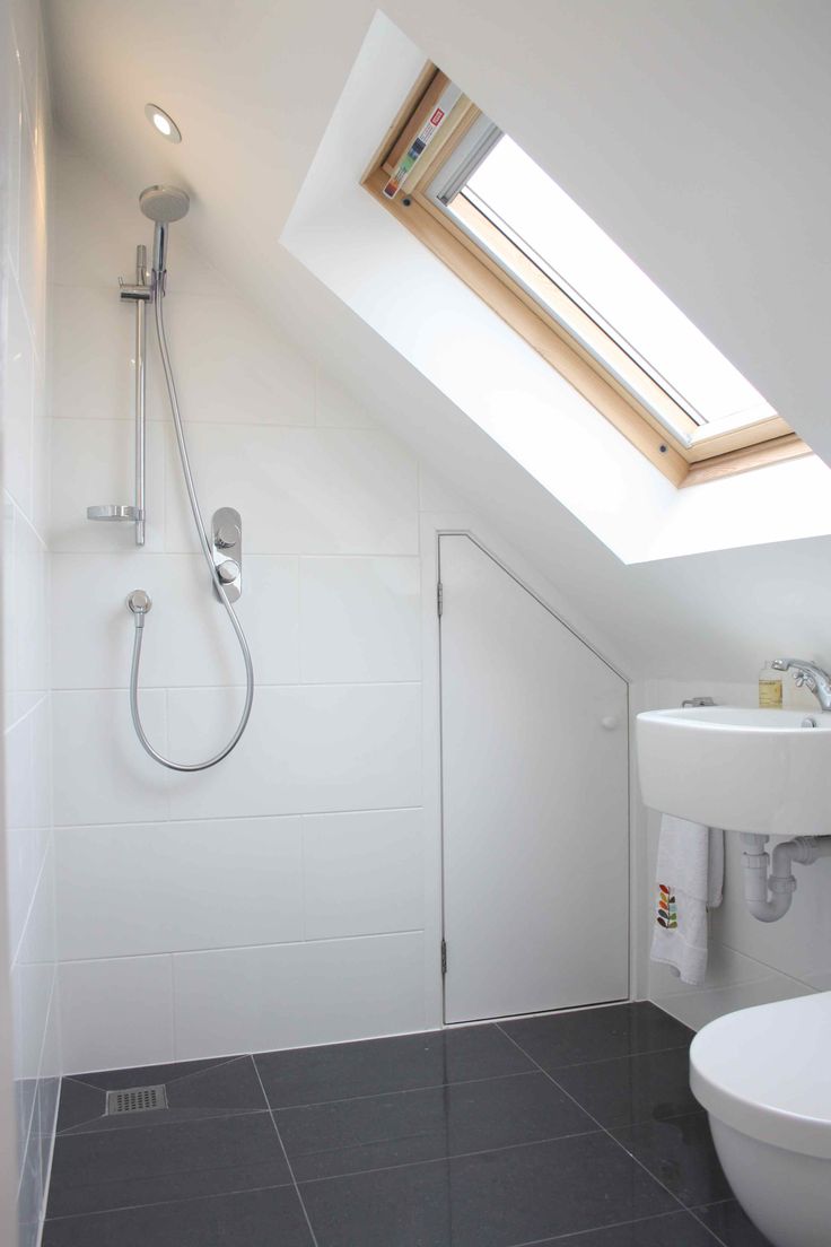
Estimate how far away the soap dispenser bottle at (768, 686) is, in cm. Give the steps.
Opposite edges: (770, 664), (770, 709)
Physical size ≈ 9.4 cm
Apparent size = 709 − 664 = 45 px
Focal length ≈ 990 px
Depth = focal length × physical size ÷ apparent size = 990 × 9.4 ÷ 45 = 206.8 cm
